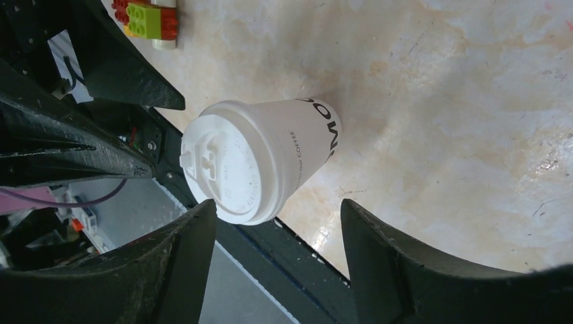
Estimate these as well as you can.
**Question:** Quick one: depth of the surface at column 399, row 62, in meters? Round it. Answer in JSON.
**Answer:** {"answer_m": 0.23}

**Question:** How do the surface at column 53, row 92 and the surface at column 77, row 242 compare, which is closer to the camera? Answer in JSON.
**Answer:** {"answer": "surface at column 53, row 92"}

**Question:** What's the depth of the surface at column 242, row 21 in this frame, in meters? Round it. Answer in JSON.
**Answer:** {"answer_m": 0.30}

